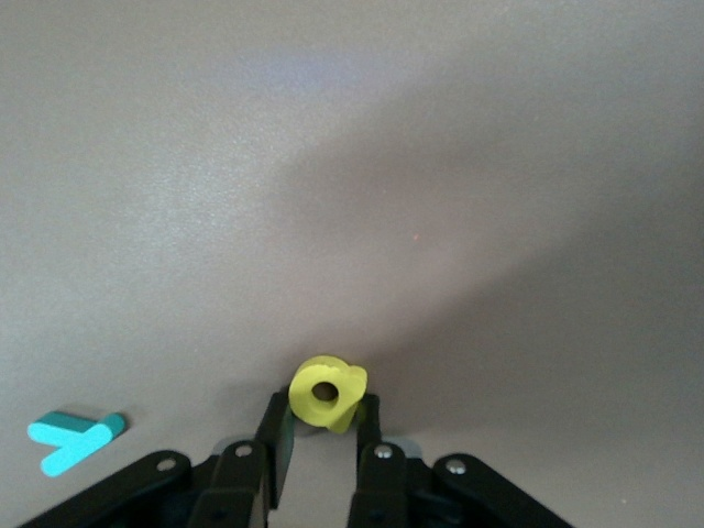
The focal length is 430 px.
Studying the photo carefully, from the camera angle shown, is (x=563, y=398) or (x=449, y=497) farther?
(x=563, y=398)

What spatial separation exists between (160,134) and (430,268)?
0.102 m

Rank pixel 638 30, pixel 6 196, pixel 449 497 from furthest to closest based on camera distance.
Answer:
pixel 6 196 > pixel 638 30 > pixel 449 497

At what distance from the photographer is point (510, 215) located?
14.1cm

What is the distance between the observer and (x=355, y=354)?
154 millimetres

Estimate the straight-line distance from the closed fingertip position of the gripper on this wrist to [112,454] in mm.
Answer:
88

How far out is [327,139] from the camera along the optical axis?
0.456 ft

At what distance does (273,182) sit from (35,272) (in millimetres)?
96

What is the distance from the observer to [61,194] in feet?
0.486

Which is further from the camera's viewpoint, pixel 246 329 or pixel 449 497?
pixel 246 329

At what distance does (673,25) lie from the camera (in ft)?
0.416

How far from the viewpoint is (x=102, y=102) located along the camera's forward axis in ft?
0.463

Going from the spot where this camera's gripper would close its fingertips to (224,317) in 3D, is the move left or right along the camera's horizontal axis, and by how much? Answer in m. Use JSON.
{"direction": "left", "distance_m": 0.036}

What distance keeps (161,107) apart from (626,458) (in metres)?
0.207

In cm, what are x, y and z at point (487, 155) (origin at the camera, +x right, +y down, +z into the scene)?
(4.3, -3.6, 13.7)

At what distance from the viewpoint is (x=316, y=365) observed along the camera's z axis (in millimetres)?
146

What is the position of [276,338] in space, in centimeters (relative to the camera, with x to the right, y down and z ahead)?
(-2.8, 2.6, 15.4)

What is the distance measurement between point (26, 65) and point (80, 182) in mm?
40

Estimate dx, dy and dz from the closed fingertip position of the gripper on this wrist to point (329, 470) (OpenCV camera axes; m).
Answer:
(0.001, 0.019, 0.000)

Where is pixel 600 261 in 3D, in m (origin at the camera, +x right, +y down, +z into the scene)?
(0.082, -0.002, 0.142)

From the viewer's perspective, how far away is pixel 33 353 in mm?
162

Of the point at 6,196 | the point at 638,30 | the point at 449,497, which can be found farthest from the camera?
the point at 6,196

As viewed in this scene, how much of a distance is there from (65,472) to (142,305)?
8.2 centimetres

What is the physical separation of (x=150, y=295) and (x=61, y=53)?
85 mm

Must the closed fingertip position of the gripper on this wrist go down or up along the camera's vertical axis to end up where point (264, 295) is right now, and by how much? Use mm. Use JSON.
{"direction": "up", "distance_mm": 49}

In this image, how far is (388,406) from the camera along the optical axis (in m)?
0.157
